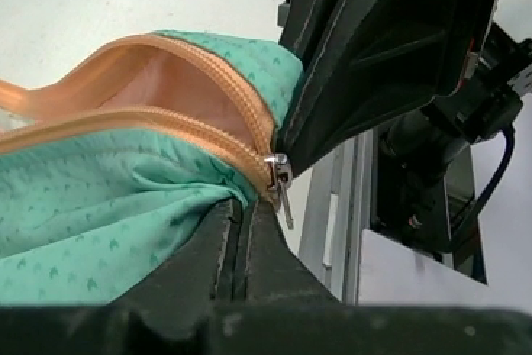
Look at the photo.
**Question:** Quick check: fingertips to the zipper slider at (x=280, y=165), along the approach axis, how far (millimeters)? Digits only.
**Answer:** 11

